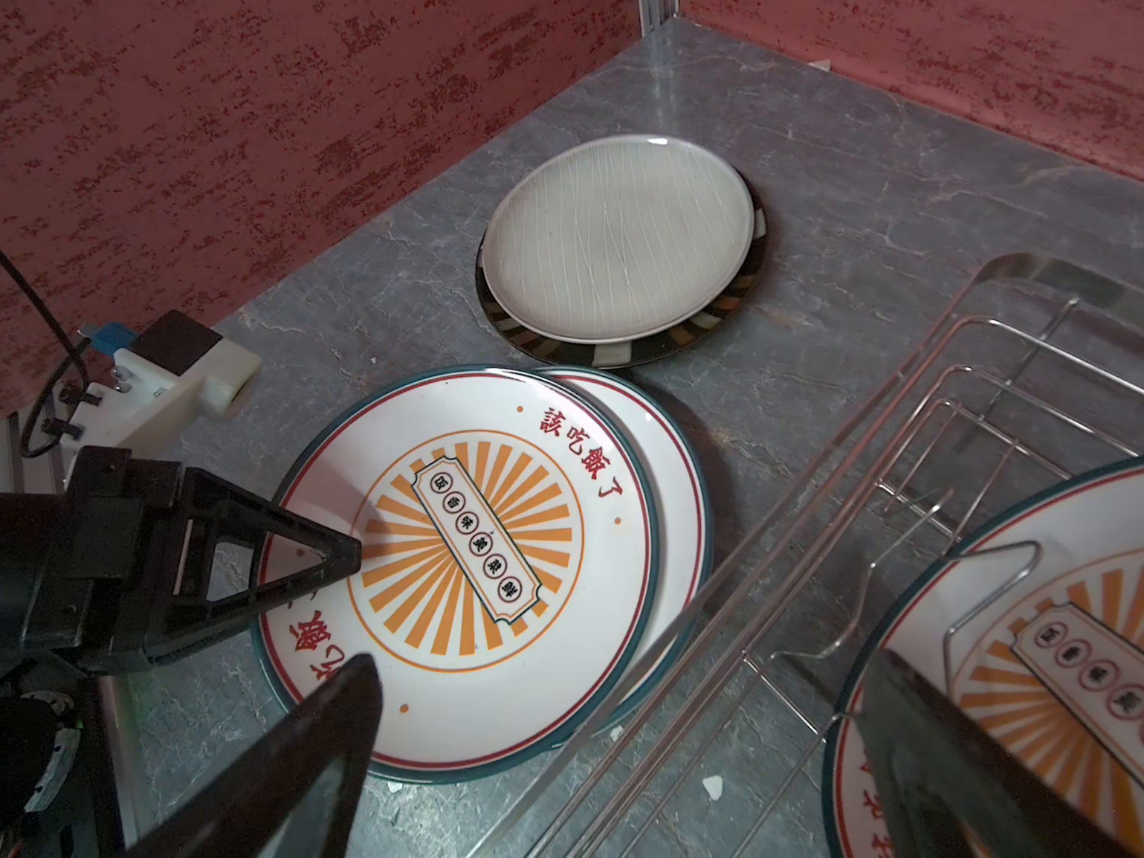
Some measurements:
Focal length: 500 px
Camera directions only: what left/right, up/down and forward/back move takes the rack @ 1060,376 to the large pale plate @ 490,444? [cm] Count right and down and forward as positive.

[-34, 4, 1]

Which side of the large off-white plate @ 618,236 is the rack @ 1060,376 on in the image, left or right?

right

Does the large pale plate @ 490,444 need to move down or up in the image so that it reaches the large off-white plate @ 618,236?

up

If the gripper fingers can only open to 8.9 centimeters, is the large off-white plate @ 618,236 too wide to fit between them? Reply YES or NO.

YES.

